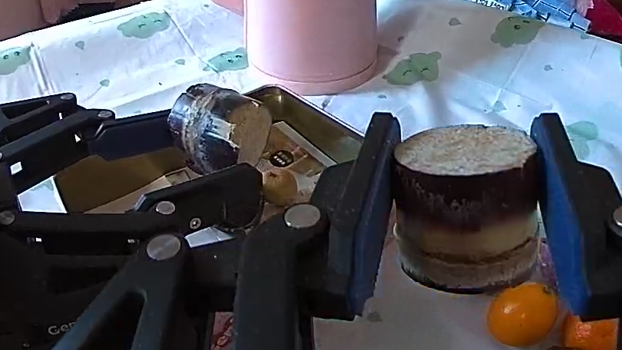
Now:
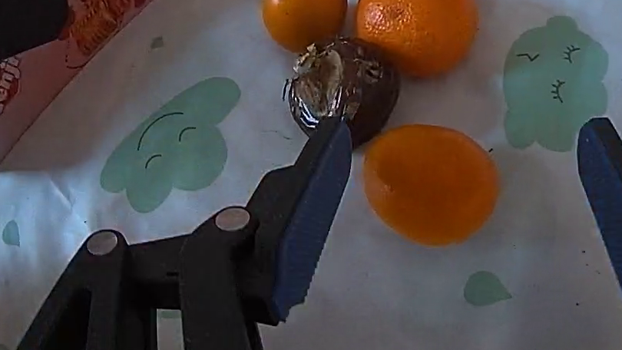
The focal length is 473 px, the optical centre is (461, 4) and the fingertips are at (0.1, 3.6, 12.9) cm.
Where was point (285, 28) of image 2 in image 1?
[515, 334]
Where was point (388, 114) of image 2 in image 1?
out of view
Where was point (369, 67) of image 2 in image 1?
out of view
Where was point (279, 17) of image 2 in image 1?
[510, 325]
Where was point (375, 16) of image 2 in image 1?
[584, 331]
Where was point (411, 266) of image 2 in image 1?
out of view
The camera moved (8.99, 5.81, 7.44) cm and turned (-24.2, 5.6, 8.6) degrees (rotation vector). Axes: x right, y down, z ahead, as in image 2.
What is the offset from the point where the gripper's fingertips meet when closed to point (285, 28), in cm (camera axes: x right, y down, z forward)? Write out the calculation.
Same point in image 1: (515, 334)
Lens distortion: too large to triangulate
Depth ≈ 17.4 cm
Right of the camera ≈ -6.8 cm
Down from the camera ≈ 0.9 cm
Offset = (right, down, depth) - fingertips = (-6.8, 0.9, 17.4) - (0.1, 3.6, 12.9) = (-6.9, -2.7, 4.5) cm
Would closing now pinch that exact spot? no
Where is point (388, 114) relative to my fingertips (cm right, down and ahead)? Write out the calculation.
Same point in image 1: out of view, so can't triangulate
Depth ≈ 15.3 cm
Right of the camera = (x - centre x) * depth / focal length = (388 - 461) * 15.3 / 473 = -2.4 cm
Down from the camera = (y - centre y) * depth / focal length = (114 - 4) * 15.3 / 473 = 3.6 cm
Offset = (right, down, depth) - fingertips = (-2.4, 3.6, 15.3) - (0.1, 3.6, 12.9) = (-2.5, 0.0, 2.4) cm
Would closing now pinch that exact spot? no
